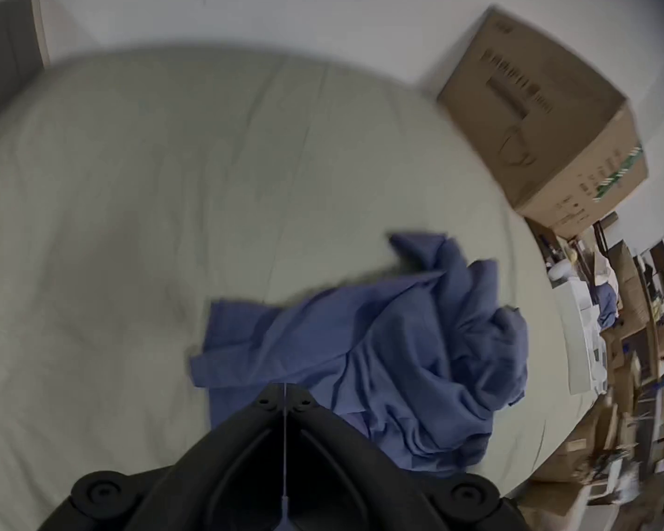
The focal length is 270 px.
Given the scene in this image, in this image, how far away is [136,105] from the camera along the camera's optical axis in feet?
1.07

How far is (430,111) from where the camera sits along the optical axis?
2.232ft

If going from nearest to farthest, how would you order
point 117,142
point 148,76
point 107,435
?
point 107,435 < point 117,142 < point 148,76

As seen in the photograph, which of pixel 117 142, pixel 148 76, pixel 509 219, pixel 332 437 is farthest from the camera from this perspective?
pixel 509 219

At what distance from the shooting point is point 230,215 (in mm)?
290

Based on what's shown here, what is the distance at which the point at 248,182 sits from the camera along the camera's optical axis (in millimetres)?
321

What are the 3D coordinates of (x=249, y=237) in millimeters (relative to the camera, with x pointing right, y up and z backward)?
(-92, 32, -286)

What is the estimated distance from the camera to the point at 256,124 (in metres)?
0.38

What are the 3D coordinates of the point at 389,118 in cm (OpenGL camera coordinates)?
(14.1, 33.4, -54.6)

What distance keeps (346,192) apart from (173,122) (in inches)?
11.74

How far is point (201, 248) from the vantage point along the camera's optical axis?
0.849 ft

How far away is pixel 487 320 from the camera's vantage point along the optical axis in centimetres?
28.3

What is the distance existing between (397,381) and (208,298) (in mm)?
212

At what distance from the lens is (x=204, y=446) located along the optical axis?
0.192 ft

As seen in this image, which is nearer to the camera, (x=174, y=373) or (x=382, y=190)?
(x=174, y=373)

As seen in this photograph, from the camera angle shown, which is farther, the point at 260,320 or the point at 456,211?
the point at 456,211

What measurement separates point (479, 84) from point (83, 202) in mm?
1096

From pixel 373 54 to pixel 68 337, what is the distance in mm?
1103

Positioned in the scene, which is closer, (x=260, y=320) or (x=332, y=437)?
(x=332, y=437)

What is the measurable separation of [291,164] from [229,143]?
98mm

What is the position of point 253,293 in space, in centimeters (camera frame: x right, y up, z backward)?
(-7.9, -2.9, -25.9)

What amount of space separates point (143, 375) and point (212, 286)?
112 millimetres

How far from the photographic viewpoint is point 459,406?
236 millimetres
